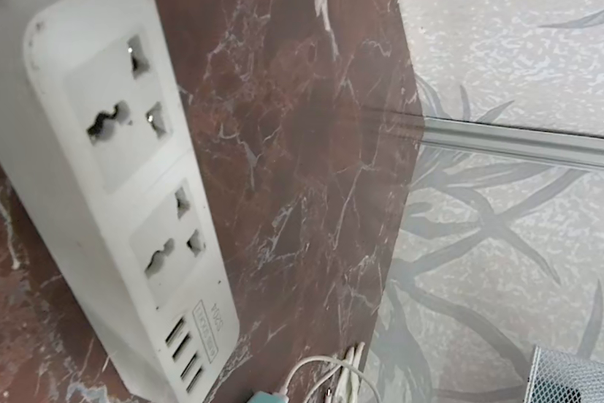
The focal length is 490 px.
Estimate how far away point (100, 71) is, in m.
0.131
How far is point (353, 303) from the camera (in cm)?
55.8
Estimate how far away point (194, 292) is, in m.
0.195
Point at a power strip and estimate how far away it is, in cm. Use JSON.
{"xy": [55, 55], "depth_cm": 11.8}
